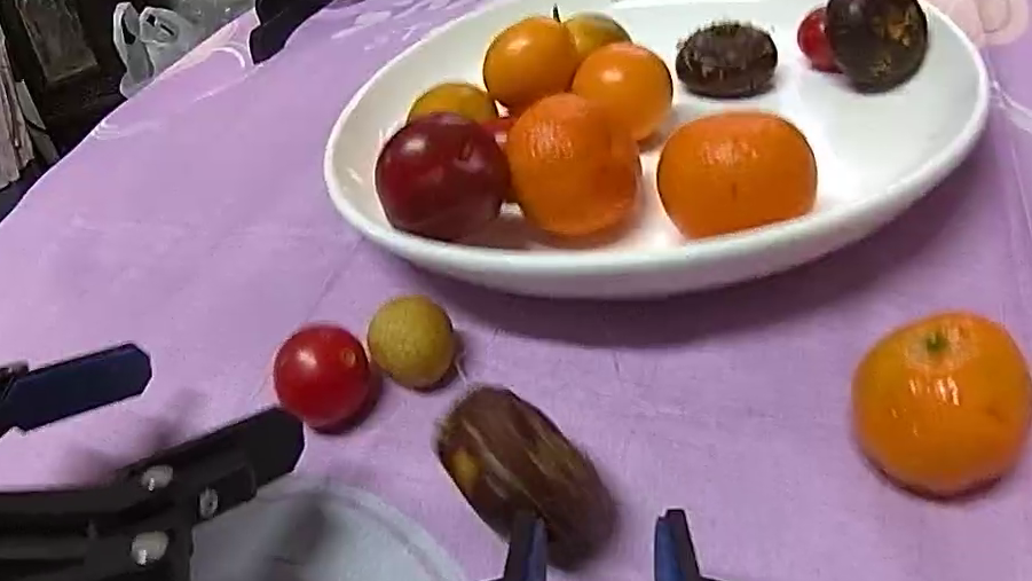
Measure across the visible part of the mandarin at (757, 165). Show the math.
Actual size ~ 4.3 cm
Endpoints: (658, 187), (812, 153)
Apparent size = sqrt((812 - 658)**2 + (187 - 153)**2) = 158 px
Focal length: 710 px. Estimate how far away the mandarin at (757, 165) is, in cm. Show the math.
Depth = focal length * actual size / apparent size = 710 * 4.3 / 158 = 19.3 cm
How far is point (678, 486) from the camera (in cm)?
16.5
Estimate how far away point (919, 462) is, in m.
0.140
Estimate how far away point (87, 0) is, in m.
1.071
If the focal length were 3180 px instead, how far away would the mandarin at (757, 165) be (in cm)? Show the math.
Depth = focal length * actual size / apparent size = 3180 * 4.3 / 158 = 86.5 cm
